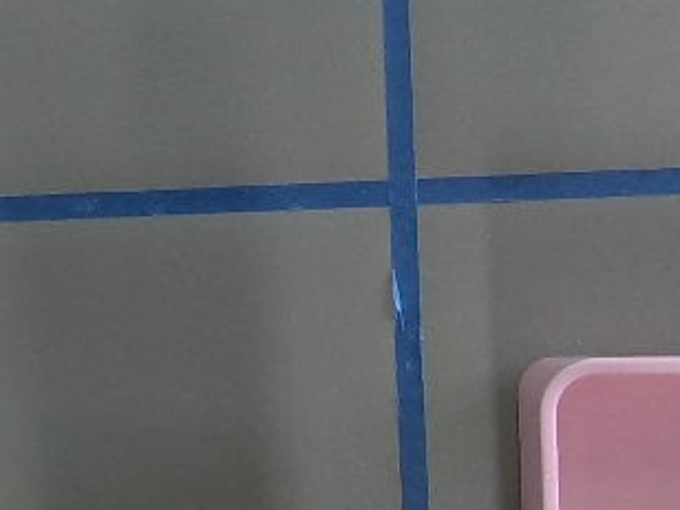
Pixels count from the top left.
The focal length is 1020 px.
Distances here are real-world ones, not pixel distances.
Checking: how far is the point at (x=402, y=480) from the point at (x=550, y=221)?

approximately 110 millimeters

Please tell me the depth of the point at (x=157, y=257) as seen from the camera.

approximately 386 millimeters

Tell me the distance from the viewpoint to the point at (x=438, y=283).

approximately 384 millimeters

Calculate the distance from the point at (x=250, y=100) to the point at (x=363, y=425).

approximately 129 millimeters

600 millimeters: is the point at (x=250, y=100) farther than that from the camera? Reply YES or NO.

NO

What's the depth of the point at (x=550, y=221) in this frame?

approximately 383 millimeters

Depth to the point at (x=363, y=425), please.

approximately 384 millimeters

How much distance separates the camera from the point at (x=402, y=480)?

approximately 384 millimeters

